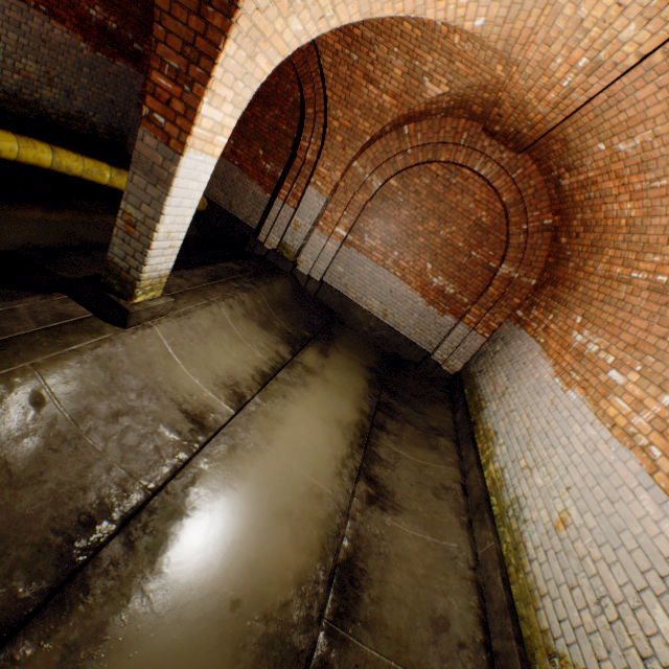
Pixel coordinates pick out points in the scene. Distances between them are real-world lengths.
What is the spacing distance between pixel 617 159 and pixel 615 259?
1158mm

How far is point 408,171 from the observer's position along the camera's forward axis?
7070 mm

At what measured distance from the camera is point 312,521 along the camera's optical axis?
3.39 meters

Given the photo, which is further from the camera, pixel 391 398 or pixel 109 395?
pixel 391 398

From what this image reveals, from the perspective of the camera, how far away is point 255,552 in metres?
2.86

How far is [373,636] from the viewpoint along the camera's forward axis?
267cm

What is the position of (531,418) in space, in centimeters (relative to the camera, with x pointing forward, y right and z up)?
(432, 254, -109)

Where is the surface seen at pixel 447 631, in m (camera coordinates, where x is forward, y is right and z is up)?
(2.83, 0.96, -2.52)

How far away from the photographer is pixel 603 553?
2.55m

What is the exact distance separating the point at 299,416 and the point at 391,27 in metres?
5.53

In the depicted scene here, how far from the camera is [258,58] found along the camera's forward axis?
2.75m

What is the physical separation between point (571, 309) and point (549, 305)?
74cm

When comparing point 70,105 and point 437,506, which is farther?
point 70,105

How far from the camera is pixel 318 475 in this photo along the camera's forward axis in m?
3.92

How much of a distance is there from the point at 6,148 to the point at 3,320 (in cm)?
417

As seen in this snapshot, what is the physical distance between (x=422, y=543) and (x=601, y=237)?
454 cm

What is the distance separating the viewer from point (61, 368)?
2748 mm

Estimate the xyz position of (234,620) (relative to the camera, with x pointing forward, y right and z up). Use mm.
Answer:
(2406, -718, -2057)

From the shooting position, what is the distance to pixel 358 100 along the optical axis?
19.4ft

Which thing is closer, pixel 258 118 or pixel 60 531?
pixel 60 531

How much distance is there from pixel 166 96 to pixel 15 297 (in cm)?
230

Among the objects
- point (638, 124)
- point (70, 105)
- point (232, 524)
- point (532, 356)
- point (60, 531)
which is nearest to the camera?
point (60, 531)

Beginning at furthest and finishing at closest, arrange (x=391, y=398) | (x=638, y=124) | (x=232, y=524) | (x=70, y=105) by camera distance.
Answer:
(x=70, y=105)
(x=391, y=398)
(x=638, y=124)
(x=232, y=524)
